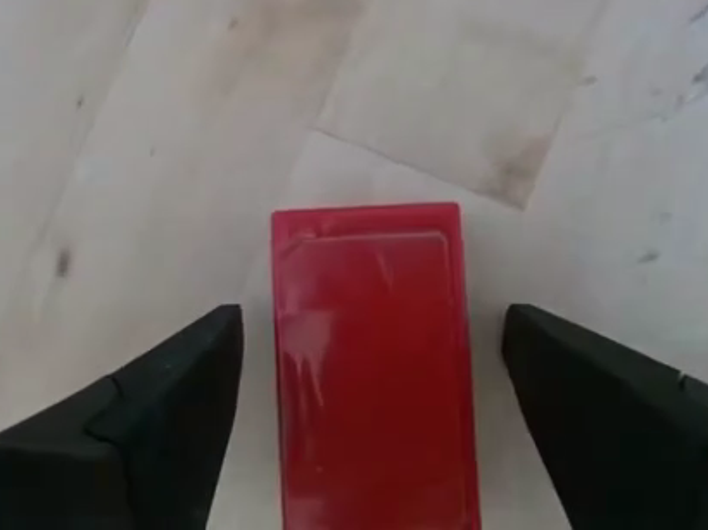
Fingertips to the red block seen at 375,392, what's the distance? The fingertips are 2.4 cm from the red block seen at 375,392.
